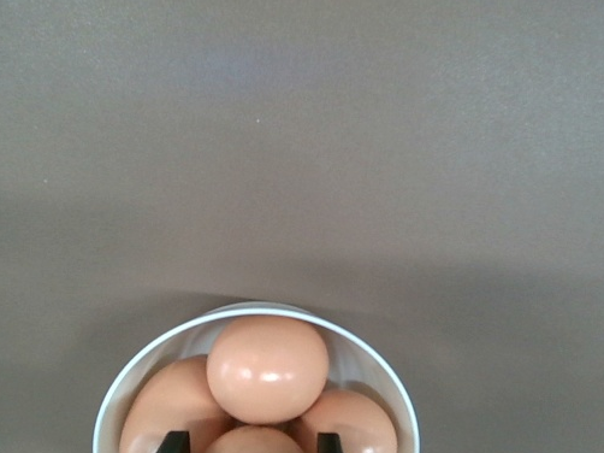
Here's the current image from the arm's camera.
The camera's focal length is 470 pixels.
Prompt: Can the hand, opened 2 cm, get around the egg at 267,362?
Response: No

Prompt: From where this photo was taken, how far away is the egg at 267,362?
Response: Roughly 157 mm.

